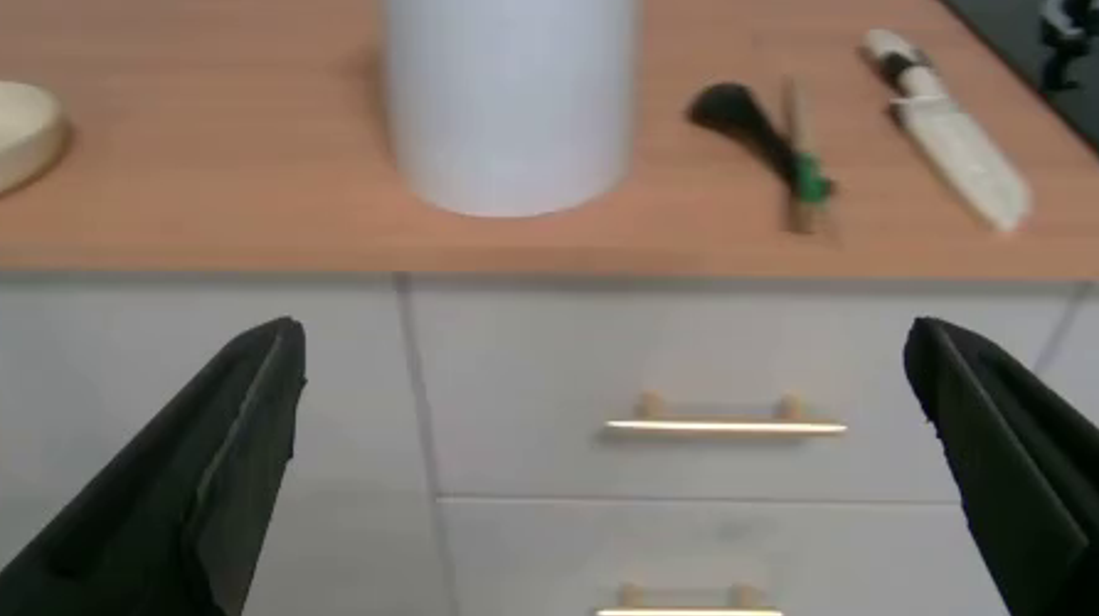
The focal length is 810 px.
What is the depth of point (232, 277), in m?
0.422
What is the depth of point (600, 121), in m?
0.402
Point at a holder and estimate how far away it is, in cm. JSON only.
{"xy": [503, 60], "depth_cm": 35.7}
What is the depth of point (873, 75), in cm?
55.5
